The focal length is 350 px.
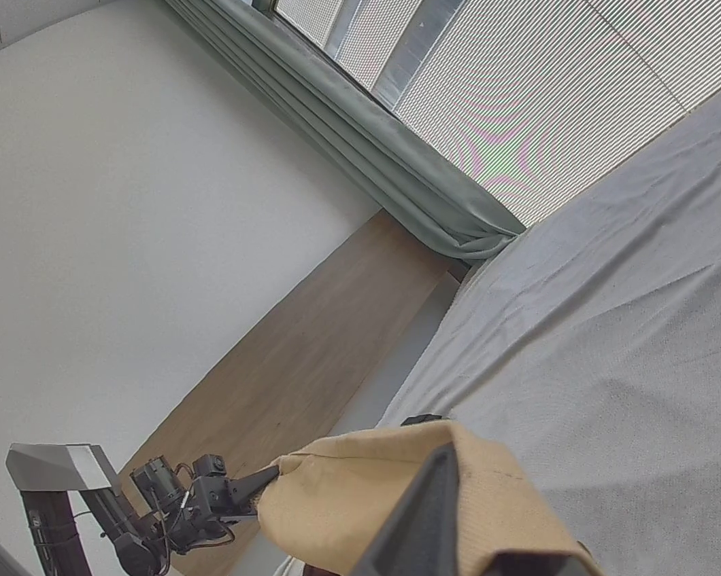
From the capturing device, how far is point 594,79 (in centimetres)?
80.9

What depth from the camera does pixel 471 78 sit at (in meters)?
1.064

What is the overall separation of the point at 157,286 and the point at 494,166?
1.264m

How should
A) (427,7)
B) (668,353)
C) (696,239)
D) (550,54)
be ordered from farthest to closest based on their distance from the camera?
(427,7)
(550,54)
(696,239)
(668,353)

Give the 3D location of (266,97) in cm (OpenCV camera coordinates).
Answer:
(-48.4, -87.5, 156.1)

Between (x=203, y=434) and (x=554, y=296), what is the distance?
0.996m

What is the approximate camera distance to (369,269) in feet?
4.518

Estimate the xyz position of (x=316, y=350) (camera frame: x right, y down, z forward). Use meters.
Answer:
(-0.147, 0.202, 1.183)

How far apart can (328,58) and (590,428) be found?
1.615 meters

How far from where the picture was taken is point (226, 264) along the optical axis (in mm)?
1257

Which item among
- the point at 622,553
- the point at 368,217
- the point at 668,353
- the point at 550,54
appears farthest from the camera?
the point at 368,217

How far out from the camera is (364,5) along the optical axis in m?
1.130

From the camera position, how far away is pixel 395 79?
4.104 ft

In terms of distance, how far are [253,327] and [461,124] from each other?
3.360ft

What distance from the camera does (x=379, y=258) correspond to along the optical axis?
140.8cm

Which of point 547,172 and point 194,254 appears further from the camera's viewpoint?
point 194,254

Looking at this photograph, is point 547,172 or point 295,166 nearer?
point 547,172

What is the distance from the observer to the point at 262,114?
1.601 m

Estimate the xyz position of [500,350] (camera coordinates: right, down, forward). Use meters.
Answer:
(0.291, 0.136, 0.701)

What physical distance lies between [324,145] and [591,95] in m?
1.073

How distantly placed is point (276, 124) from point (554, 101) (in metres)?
1.239

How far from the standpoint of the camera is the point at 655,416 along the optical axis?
264 millimetres

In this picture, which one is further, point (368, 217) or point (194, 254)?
point (368, 217)
